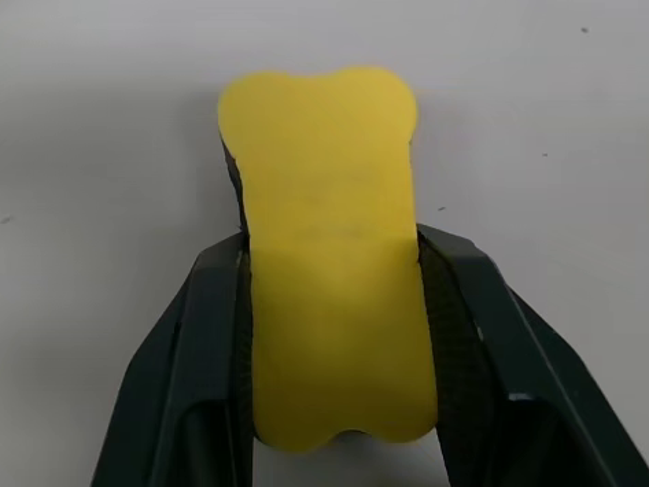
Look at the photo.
In the real world, how wide is the yellow eraser? Answer in inches. Number only.
1.0
I'm curious how long the yellow eraser is. Answer in inches. Number only.
2.4
